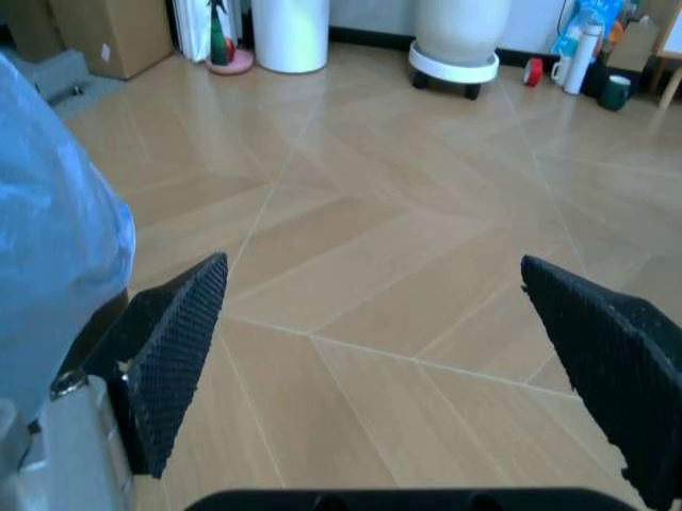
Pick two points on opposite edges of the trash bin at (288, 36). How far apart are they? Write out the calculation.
Physical size ≈ 32.8 cm
Opposite edges: (255, 36), (327, 36)
Size in pixels = 327 - 255 = 72 px
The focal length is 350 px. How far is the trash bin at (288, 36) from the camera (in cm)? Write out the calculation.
Distance = focal length * physical size / size in pixels = 350 * 32.8 / 72 = 159.4 cm
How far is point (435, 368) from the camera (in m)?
0.63
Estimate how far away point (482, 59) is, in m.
1.42
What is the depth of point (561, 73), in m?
1.64
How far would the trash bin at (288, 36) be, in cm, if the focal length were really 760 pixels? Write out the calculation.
Distance = focal length * physical size / size in pixels = 760 * 32.8 / 72 = 346.2 cm
